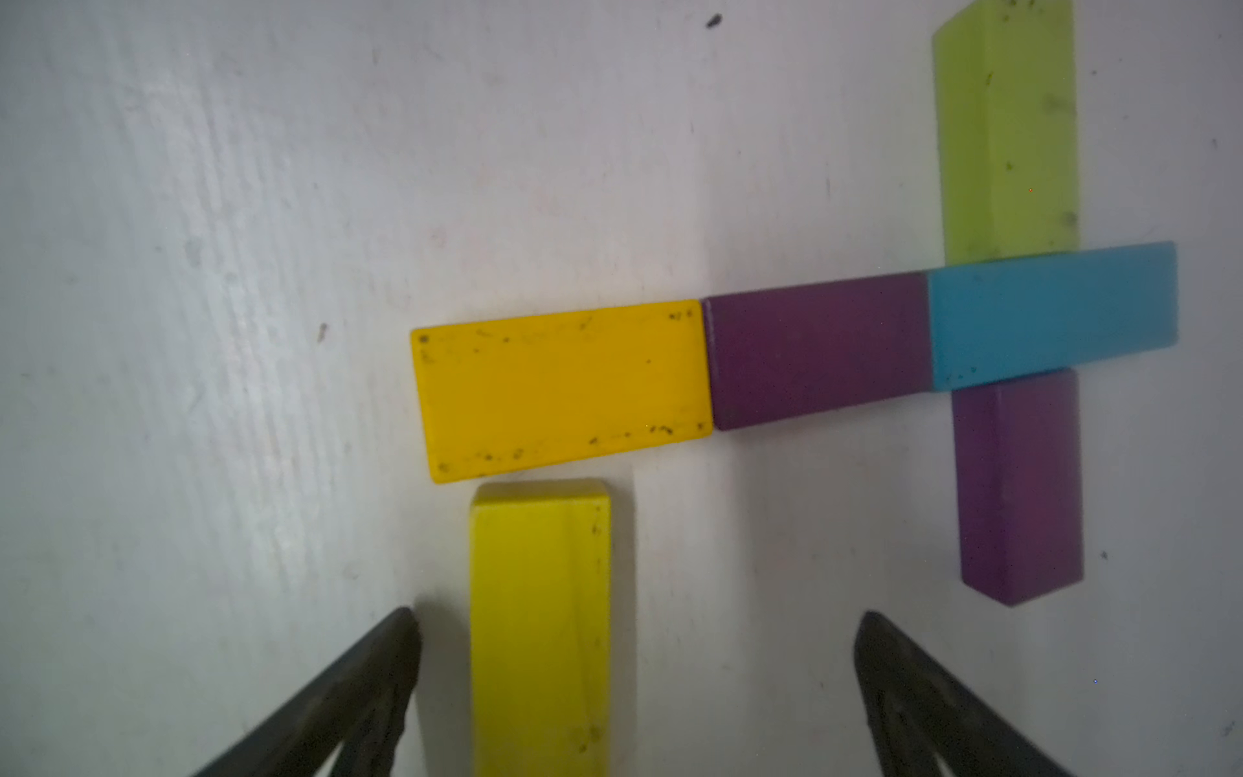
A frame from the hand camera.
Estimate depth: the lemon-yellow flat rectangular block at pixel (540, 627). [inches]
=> 3.5 in, roughly.
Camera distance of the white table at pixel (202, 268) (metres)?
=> That's 0.083 m.
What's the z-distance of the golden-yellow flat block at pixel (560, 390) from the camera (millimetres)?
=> About 88 mm from the camera.
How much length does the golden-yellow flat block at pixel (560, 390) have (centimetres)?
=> 5.8 cm, roughly.
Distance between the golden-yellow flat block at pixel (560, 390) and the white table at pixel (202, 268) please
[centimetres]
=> It comes to 7.1 cm.
